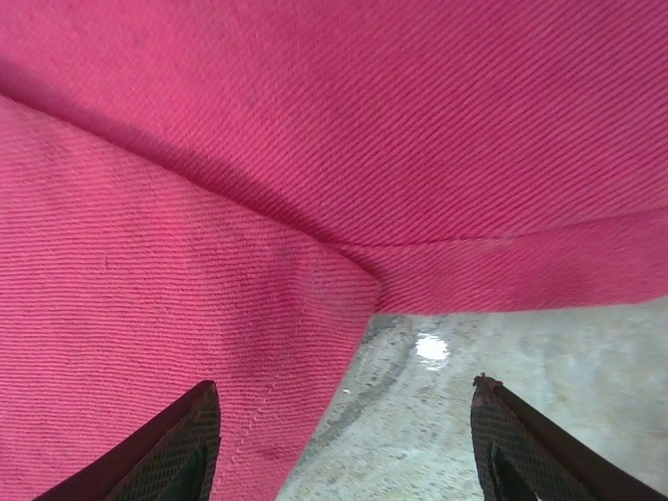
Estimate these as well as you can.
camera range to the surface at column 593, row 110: 3.3 inches
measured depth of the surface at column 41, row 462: 5.7 inches
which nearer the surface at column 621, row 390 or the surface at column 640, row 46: The surface at column 640, row 46
